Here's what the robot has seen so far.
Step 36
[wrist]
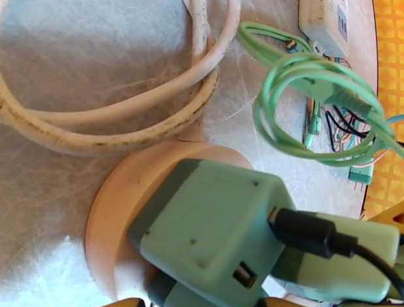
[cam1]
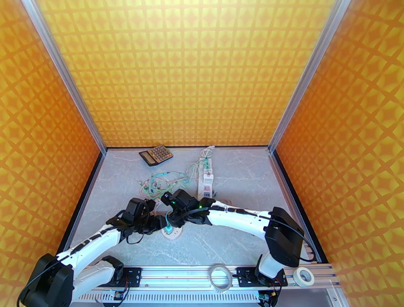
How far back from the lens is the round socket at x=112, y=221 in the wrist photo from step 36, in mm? 98 mm.
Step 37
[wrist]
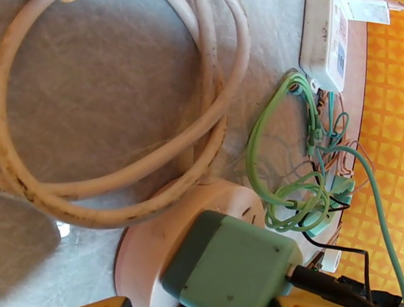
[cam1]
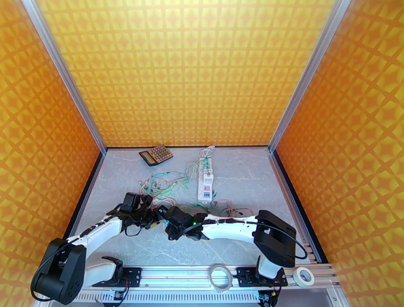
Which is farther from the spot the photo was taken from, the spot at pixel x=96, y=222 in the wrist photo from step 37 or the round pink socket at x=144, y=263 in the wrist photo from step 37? The round pink socket at x=144, y=263 in the wrist photo from step 37.
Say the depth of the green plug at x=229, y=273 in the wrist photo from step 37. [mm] 95 mm.
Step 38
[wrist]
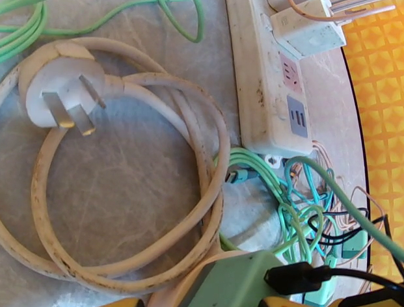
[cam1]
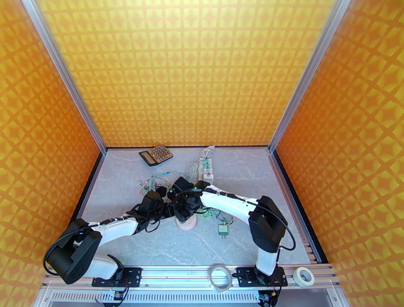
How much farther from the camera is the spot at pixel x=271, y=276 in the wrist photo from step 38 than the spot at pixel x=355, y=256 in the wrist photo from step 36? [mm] 24 mm.
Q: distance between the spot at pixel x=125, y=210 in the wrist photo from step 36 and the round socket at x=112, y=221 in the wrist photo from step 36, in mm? 9 mm.
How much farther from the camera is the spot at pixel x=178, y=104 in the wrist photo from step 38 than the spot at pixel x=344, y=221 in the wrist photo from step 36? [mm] 90 mm.
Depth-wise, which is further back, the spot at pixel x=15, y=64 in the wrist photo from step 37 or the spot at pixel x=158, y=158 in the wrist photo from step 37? The spot at pixel x=158, y=158 in the wrist photo from step 37.
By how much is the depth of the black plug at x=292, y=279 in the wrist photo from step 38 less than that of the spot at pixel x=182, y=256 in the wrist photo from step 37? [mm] 21 mm.
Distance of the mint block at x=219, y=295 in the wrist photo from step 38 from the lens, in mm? 94 mm.
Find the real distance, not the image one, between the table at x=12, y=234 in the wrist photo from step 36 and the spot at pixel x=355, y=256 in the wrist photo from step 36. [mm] 125 mm.
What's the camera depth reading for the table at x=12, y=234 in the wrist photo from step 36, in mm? 87 mm.
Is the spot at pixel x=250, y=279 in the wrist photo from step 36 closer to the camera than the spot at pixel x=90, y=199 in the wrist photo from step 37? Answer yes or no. Yes.
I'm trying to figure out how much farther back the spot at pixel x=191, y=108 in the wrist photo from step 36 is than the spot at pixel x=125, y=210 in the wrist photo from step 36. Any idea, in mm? 20 mm.
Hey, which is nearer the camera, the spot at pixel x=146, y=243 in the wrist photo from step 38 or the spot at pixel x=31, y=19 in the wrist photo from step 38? The spot at pixel x=31, y=19 in the wrist photo from step 38.
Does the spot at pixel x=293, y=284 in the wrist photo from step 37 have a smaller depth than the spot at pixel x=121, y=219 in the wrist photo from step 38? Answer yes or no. Yes.
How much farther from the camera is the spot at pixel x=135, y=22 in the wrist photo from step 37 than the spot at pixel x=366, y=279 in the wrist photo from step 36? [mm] 40 mm.
